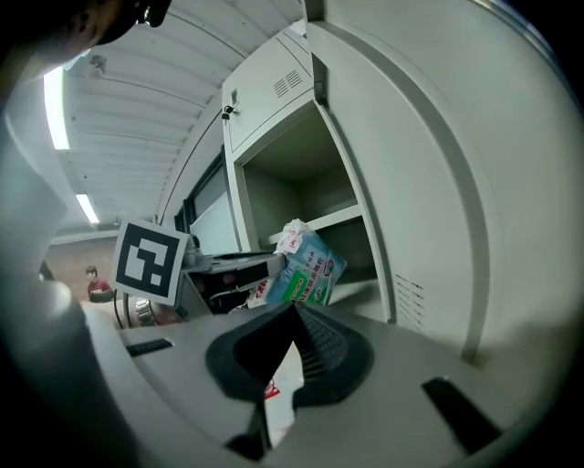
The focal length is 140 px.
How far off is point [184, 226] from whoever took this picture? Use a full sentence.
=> As far as I can tell, point [184, 226] is 287.4 cm from the camera.
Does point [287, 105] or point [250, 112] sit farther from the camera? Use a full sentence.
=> Comparing point [287, 105] with point [250, 112], the object at greater depth is point [250, 112].
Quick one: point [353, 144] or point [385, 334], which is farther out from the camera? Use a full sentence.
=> Looking at point [385, 334] and point [353, 144], the one further back is point [353, 144].
